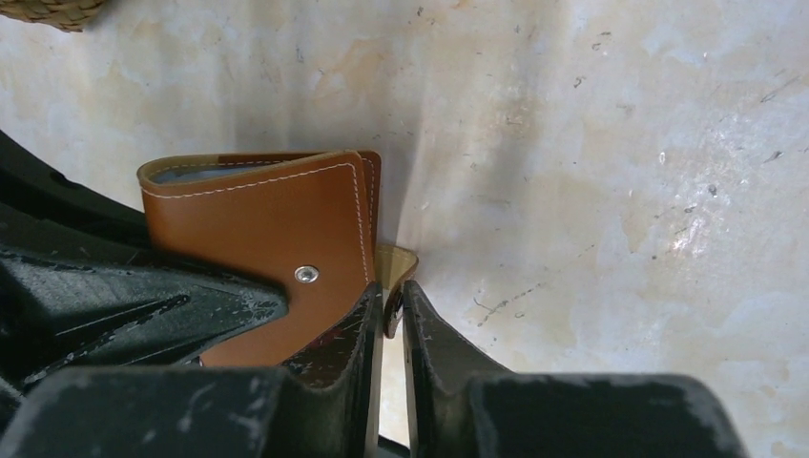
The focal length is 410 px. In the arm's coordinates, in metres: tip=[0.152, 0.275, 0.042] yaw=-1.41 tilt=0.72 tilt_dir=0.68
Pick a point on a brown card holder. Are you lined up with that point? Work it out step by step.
Brown card holder: pixel (271, 214)
Going straight down, the gripper lands at: (422, 263)
Offset right in the image ≈ -0.033 m
Offset up in the image ≈ 0.030 m
Image right, in the arm's axes = (cos(yaw), sin(yaw)) = (cos(-1.41), sin(-1.41)) = (0.160, -0.987)
Image up, in the arm's axes = (-sin(yaw), cos(yaw)) = (0.987, 0.160)
Move = offset right × image right + offset up × image up = -0.033 × (0.160, -0.987) + 0.030 × (0.987, 0.160) = (0.024, 0.037) m
New position = tip + move = (0.152, 0.275) + (0.024, 0.037) = (0.176, 0.312) m
Length of the move = √(0.024² + 0.037²) = 0.044 m
Lined up (within 0.02 m)? 0.044 ≥ 0.02, so no
